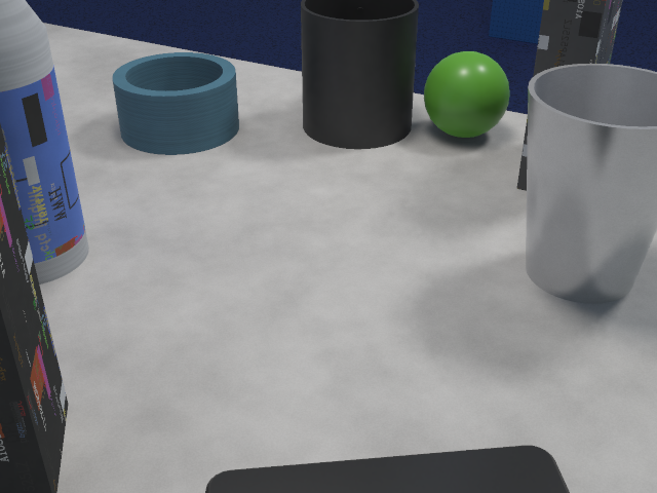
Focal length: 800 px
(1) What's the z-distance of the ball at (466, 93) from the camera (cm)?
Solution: 59.5
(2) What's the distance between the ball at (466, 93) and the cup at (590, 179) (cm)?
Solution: 21.0
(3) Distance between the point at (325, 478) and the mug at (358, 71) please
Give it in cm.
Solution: 33.9
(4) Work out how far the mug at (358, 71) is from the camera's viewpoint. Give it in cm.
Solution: 58.7
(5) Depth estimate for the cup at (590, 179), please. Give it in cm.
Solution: 40.4
